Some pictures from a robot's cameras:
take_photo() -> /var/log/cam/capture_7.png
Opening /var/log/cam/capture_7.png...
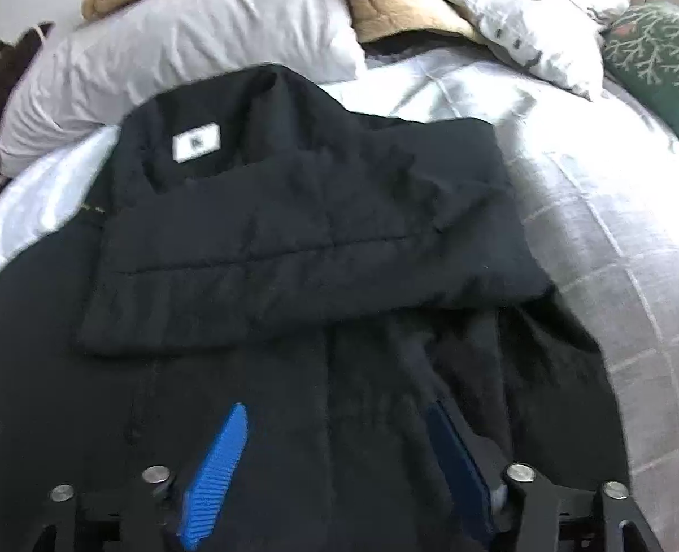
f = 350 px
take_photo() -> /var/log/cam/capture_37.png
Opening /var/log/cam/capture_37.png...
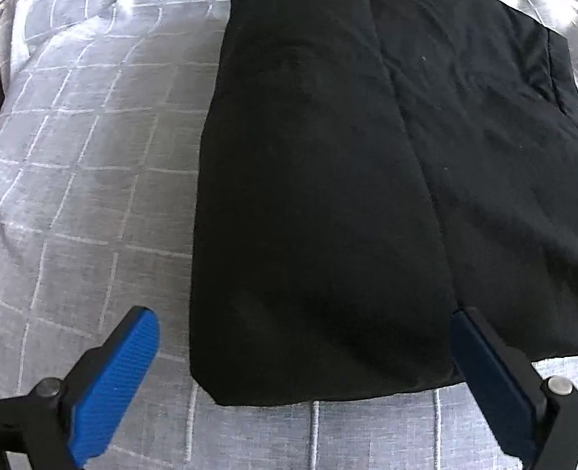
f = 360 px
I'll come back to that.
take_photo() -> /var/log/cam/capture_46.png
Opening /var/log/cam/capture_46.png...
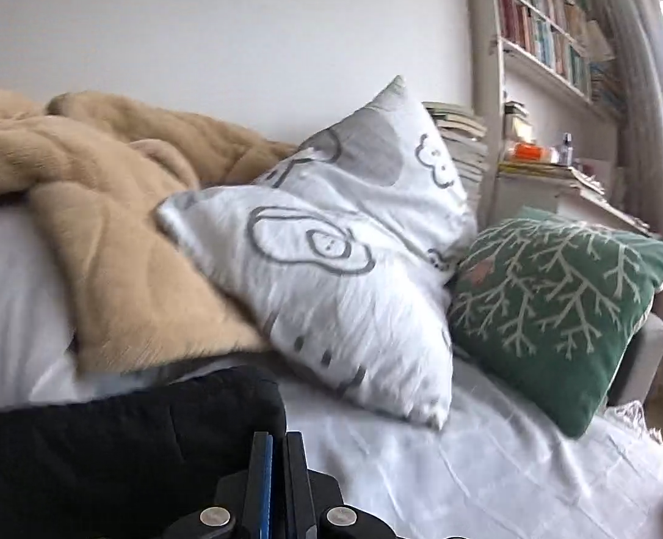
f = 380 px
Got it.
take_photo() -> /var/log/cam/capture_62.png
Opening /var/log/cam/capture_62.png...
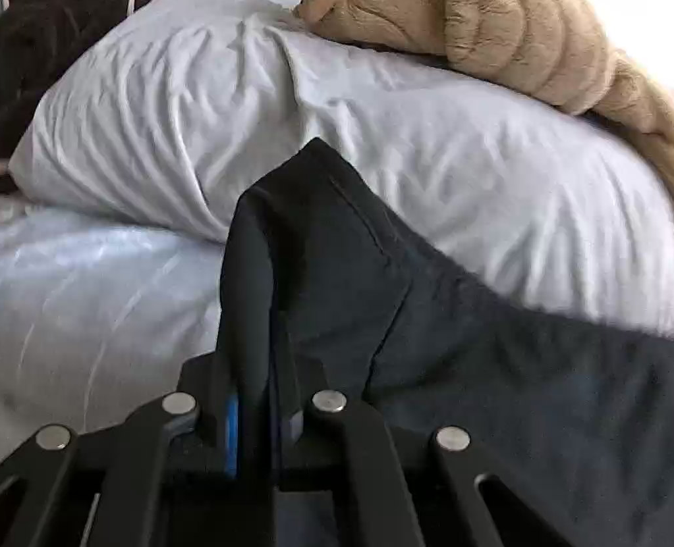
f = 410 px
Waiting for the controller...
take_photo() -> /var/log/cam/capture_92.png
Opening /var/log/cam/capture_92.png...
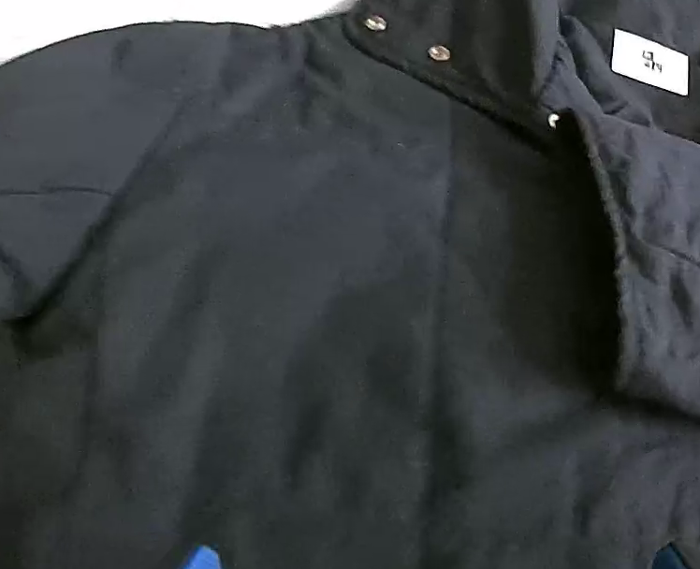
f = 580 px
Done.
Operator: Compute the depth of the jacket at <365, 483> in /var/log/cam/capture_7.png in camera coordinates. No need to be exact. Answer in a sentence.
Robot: The distance between the lens and the jacket at <365, 483> in /var/log/cam/capture_7.png is 16cm.
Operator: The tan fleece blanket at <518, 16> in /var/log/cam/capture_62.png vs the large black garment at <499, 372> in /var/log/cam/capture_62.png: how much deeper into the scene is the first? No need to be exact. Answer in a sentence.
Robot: With the large black garment at <499, 372> in /var/log/cam/capture_62.png set to zero depth, the tan fleece blanket at <518, 16> in /var/log/cam/capture_62.png sits at 6cm.
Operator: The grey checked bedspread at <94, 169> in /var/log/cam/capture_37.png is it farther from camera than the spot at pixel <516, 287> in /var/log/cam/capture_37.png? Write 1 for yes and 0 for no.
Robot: 1
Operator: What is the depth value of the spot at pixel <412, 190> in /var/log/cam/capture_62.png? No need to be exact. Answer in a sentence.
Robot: The spot at pixel <412, 190> in /var/log/cam/capture_62.png appears at a camera distance of 32cm.
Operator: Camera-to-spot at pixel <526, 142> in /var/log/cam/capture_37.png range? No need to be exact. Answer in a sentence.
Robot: Along the camera's viewing axis, the spot at pixel <526, 142> in /var/log/cam/capture_37.png is 15cm out.
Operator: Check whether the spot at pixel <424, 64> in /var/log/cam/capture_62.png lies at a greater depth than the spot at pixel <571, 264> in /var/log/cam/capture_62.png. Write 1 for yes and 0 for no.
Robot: 1
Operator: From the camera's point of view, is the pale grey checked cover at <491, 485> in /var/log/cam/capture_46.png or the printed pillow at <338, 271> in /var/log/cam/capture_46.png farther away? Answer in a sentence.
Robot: When the printed pillow at <338, 271> in /var/log/cam/capture_46.png and the pale grey checked cover at <491, 485> in /var/log/cam/capture_46.png are compared by camera distance, the farther is the printed pillow.
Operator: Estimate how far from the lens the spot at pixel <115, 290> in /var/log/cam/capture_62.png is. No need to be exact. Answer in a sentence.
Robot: The spot at pixel <115, 290> in /var/log/cam/capture_62.png appears at a camera distance of 30cm.
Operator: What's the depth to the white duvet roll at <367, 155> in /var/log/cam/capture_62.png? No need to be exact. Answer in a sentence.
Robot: From where the picture was taken, the white duvet roll at <367, 155> in /var/log/cam/capture_62.png is about 32cm away.
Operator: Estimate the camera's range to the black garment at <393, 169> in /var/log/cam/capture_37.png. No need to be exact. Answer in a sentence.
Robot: From the lens, the black garment at <393, 169> in /var/log/cam/capture_37.png is about 14cm away.
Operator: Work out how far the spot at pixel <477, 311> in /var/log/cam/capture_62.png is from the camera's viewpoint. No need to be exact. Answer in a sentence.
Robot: Along the camera's viewing axis, the spot at pixel <477, 311> in /var/log/cam/capture_62.png is 26cm out.
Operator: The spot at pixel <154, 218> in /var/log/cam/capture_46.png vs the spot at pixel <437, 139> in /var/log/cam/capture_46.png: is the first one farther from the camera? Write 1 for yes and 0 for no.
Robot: 0
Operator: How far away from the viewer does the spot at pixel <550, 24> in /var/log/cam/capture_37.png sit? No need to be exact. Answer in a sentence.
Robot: In camera coordinates, the spot at pixel <550, 24> in /var/log/cam/capture_37.png has a depth of 36cm.
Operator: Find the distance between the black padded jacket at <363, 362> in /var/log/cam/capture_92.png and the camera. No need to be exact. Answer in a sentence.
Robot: From the lens, the black padded jacket at <363, 362> in /var/log/cam/capture_92.png is about 20cm away.
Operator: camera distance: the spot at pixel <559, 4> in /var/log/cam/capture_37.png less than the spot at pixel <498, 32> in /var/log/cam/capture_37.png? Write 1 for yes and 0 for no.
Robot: 0
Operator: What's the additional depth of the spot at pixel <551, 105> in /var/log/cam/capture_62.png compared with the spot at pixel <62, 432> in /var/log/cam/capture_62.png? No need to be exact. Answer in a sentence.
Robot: The distance from the camera to the spot at pixel <551, 105> in /var/log/cam/capture_62.png exceeds that to the spot at pixel <62, 432> in /var/log/cam/capture_62.png by 30cm.
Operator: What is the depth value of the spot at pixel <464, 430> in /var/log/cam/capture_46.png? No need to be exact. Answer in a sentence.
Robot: The z-distance from the camera to the spot at pixel <464, 430> in /var/log/cam/capture_46.png is 33cm.
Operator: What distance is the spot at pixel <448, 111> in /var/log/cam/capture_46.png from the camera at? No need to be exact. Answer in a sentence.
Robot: The depth of the spot at pixel <448, 111> in /var/log/cam/capture_46.png is 83cm.
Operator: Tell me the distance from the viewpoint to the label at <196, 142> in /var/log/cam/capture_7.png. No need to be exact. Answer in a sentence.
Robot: The label at <196, 142> in /var/log/cam/capture_7.png lies at roughly 36cm from the camera.
